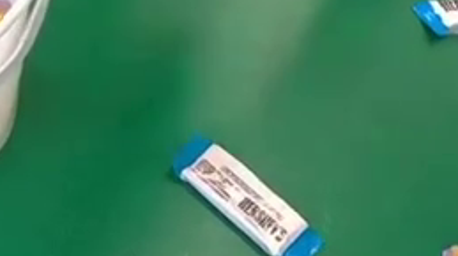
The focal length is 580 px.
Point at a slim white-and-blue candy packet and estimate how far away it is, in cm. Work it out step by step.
Location: (227, 182)
Edges: (230, 222), (265, 184)
Span in pixels = √((265 - 230)² + (222 - 184)²) = 52 px
Physical span ≈ 3.0 cm
Distance from the camera = focal length · physical span / span in pixels = 580 · 3.0 / 52 = 33.5 cm
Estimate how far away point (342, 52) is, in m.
0.393
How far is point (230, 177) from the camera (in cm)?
32.7
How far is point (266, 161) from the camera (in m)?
0.346
